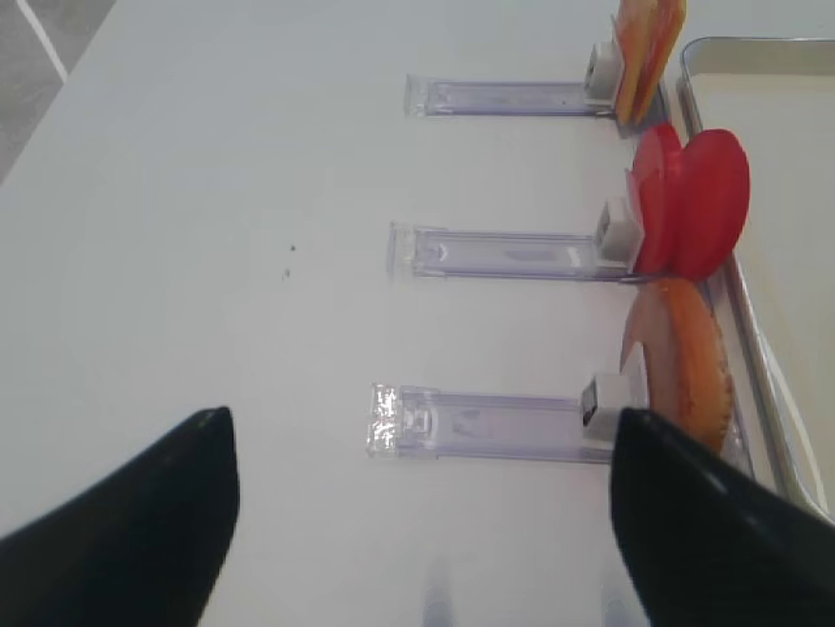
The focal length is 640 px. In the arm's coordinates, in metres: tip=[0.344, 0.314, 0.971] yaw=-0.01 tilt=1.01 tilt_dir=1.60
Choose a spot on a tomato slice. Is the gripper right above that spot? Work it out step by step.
Tomato slice: at (656, 169)
Going straight down, the gripper lands at: (451, 616)
Gap right in the image ≈ 0.118 m
Gap up in the image ≈ 0.197 m
Image right, in the arm's axes = (cos(yaw), sin(yaw)) = (cos(-0.01), sin(-0.01)) = (1.000, -0.010)
Image up, in the arm's axes = (-sin(yaw), cos(yaw)) = (0.010, 1.000)
Move = gap right × image right + gap up × image up = 0.118 × (1.000, -0.010) + 0.197 × (0.010, 1.000) = (0.120, 0.196) m
New position = tip + move = (0.344, 0.314) + (0.120, 0.196) = (0.464, 0.510) m
Length of the move = √(0.120² + 0.196²) = 0.230 m
Lined up (within 0.02 m)? 0.230 ≥ 0.02, so no
